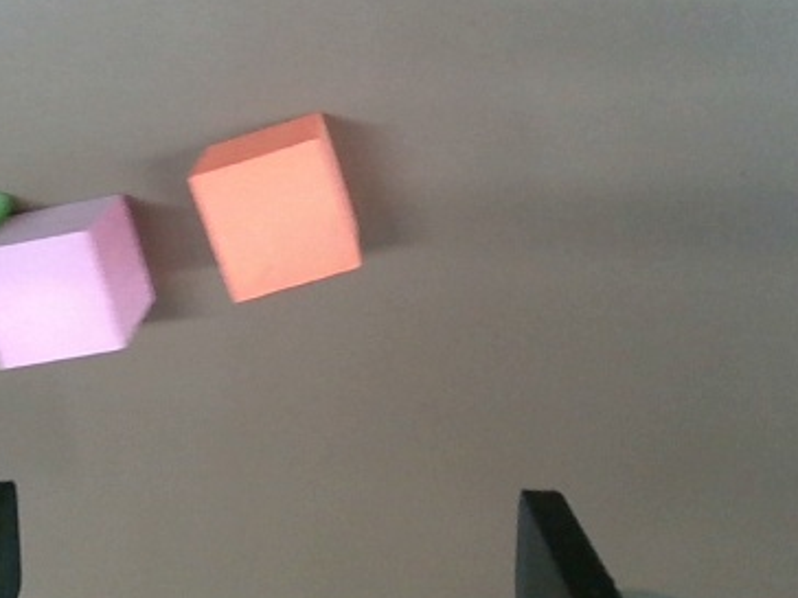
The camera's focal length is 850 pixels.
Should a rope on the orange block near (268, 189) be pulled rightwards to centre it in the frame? yes
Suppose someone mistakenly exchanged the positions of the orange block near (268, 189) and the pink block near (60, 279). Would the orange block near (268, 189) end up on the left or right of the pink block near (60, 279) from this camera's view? left
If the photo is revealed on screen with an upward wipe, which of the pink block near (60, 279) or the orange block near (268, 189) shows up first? the pink block
